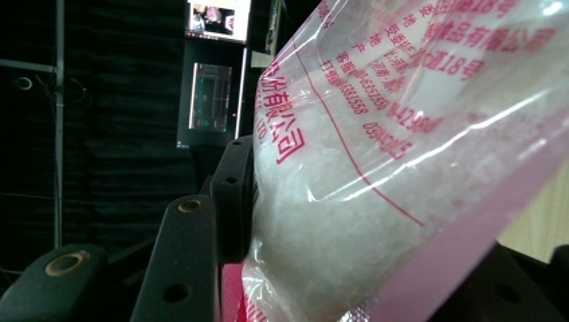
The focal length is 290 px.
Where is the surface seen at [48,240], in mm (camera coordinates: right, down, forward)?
(-1797, 608, 2205)

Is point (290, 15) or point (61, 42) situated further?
point (61, 42)

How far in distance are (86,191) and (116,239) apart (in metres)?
0.427

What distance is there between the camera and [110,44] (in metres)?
1.938

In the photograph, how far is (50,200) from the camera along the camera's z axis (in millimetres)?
2132

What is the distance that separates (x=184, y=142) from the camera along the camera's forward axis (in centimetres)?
172.3

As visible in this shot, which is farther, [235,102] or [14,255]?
[14,255]

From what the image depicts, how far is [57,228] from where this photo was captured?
7.132 ft

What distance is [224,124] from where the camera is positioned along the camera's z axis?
5.552 ft

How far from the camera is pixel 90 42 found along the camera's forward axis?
1.927 metres

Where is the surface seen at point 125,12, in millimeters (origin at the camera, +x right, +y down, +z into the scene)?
(-1049, -981, 1908)

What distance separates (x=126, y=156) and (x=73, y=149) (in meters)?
0.374

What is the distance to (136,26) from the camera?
6.320 feet

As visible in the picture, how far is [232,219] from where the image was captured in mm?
82

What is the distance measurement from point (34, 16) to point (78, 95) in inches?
20.99

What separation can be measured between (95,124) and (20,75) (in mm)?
541

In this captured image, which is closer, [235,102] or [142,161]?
[235,102]

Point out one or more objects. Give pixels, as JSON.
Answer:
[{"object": "bag", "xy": [403, 101]}]
